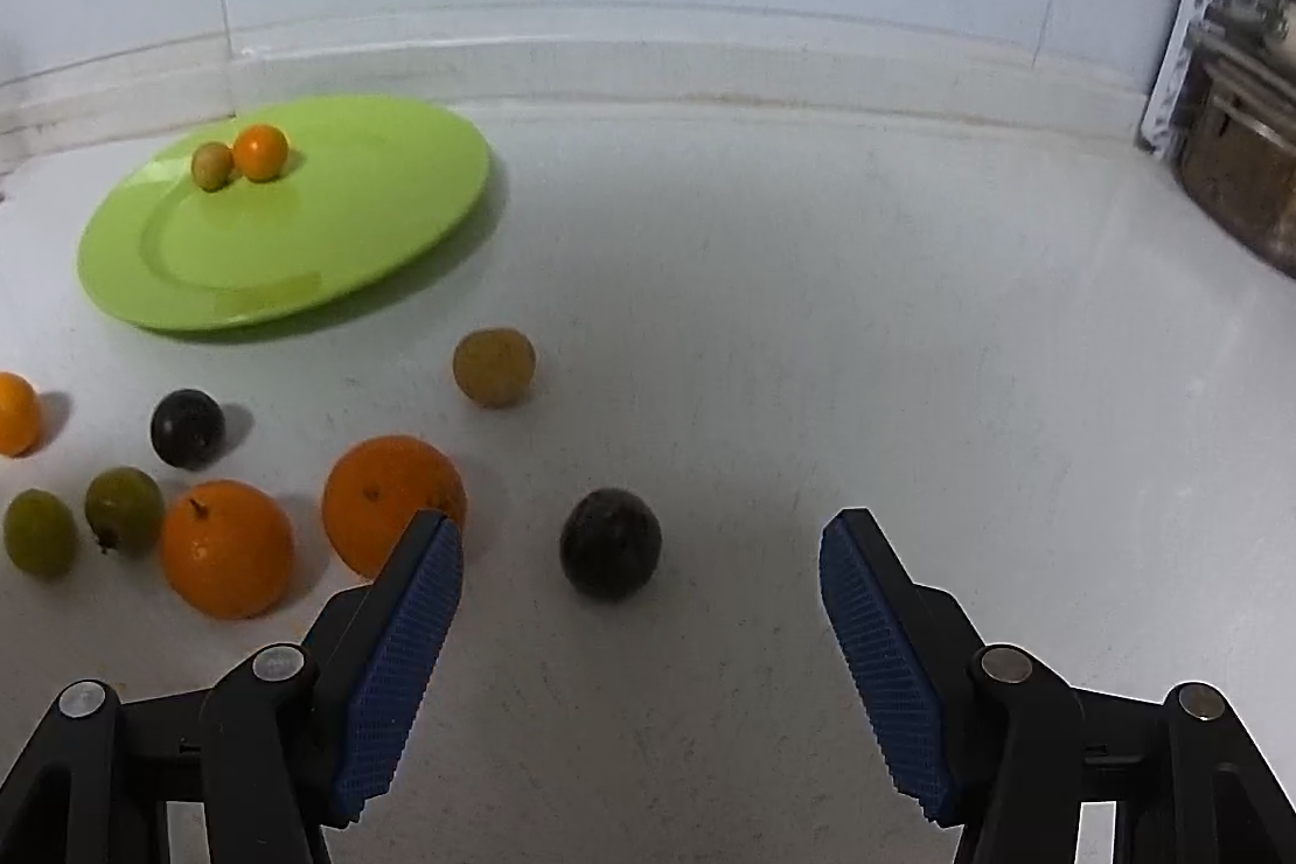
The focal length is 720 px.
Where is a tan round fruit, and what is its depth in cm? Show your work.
Location: (497, 360)
Edge pixels: (452, 368), (535, 368)
Size in pixels = 535 − 452 = 83 px
True size ≈ 2.8 cm
Depth = focal length × true size ÷ size in pixels = 720 × 2.8 ÷ 83 = 24.3 cm
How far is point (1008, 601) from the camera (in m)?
0.190
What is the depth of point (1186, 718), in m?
0.056
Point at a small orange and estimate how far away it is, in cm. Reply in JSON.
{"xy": [381, 481], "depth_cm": 17.7}
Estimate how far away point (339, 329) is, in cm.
27.1
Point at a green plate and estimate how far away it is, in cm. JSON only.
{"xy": [381, 175], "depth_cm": 35.5}
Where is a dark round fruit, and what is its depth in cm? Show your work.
Location: (607, 538)
Edge pixels: (574, 509), (646, 581)
Size in pixels = √((646 − 574)² + (581 − 509)²) = 102 px
True size ≈ 2.7 cm
Depth = focal length × true size ÷ size in pixels = 720 × 2.7 ÷ 102 = 19.1 cm
